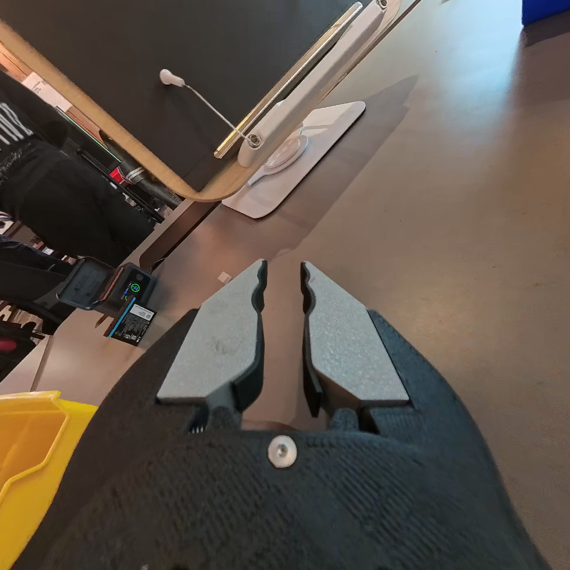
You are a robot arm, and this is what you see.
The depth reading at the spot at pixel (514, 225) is 14.8 cm.
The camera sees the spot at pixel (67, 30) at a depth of 18.7 cm.
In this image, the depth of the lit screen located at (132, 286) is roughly 35.0 cm.
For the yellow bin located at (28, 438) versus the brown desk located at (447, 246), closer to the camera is the brown desk.
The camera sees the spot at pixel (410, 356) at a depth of 7.6 cm.
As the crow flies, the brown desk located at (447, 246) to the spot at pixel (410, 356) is 12.4 cm.
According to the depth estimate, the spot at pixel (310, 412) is 15.3 cm from the camera.
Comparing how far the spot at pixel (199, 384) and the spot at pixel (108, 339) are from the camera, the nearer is the spot at pixel (199, 384).
